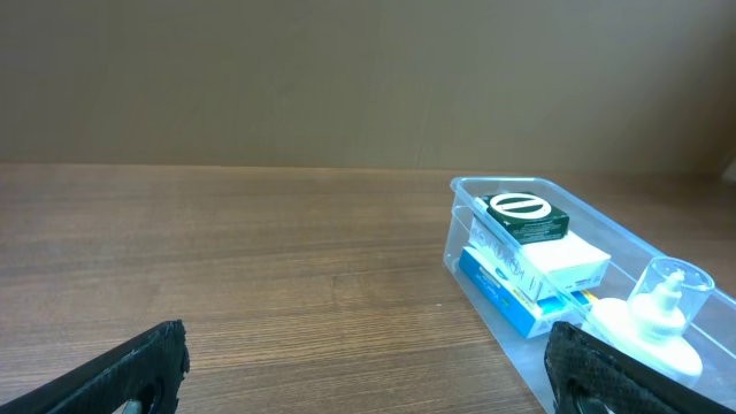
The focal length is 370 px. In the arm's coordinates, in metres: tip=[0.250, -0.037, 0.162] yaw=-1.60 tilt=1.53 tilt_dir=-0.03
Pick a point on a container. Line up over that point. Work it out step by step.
Container: pixel (708, 334)
Going straight down, the gripper lands: below the image
Gap right in the image ≈ 0.257 m
Gap up in the image ≈ 0.128 m
Image right, in the arm's axes = (cos(yaw), sin(yaw)) = (cos(-1.60), sin(-1.60)) = (-0.029, -1.000)
Image up, in the arm's axes = (-sin(yaw), cos(yaw)) = (1.000, -0.029)
Move = gap right · image right + gap up · image up = 0.257 · (-0.029, -1.000) + 0.128 · (1.000, -0.029) = (0.121, -0.261) m
Target = tip + move = (0.250, -0.037) + (0.121, -0.261) = (0.371, -0.298) m
Distance to move = √(0.121² + (-0.261)²) = 0.288 m
Lined up before the move (within 0.02 m)? 0.288 ≥ 0.02, so no
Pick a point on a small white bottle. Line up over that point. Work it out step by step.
Small white bottle: pixel (642, 323)
Going straight down, the gripper lands: below the image
Gap right in the image ≈ 0.165 m
Gap up in the image ≈ 0.091 m
Image right, in the arm's axes = (cos(yaw), sin(yaw)) = (cos(-1.60), sin(-1.60)) = (-0.029, -1.000)
Image up, in the arm's axes = (-sin(yaw), cos(yaw)) = (1.000, -0.029)
Move = gap right · image right + gap up · image up = 0.165 · (-0.029, -1.000) + 0.091 · (1.000, -0.029) = (0.086, -0.168) m
Target = tip + move = (0.250, -0.037) + (0.086, -0.168) = (0.336, -0.205) m
Distance to move = √(0.086² + (-0.168)²) = 0.189 m
Lined up before the move (within 0.02 m)? 0.189 ≥ 0.02, so no
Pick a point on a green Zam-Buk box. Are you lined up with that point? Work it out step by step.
Green Zam-Buk box: pixel (535, 222)
Going straight down, the gripper lands: below the image
Gap right in the image ≈ 0.156 m
Gap up in the image ≈ 0.226 m
Image right, in the arm's axes = (cos(yaw), sin(yaw)) = (cos(-1.60), sin(-1.60)) = (-0.029, -1.000)
Image up, in the arm's axes = (-sin(yaw), cos(yaw)) = (1.000, -0.029)
Move = gap right · image right + gap up · image up = 0.156 · (-0.029, -1.000) + 0.226 · (1.000, -0.029) = (0.221, -0.163) m
Target = tip + move = (0.250, -0.037) + (0.221, -0.163) = (0.471, -0.200) m
Distance to move = √(0.221² + (-0.163)²) = 0.275 m
Lined up (within 0.02 m)? 0.275 ≥ 0.02, so no
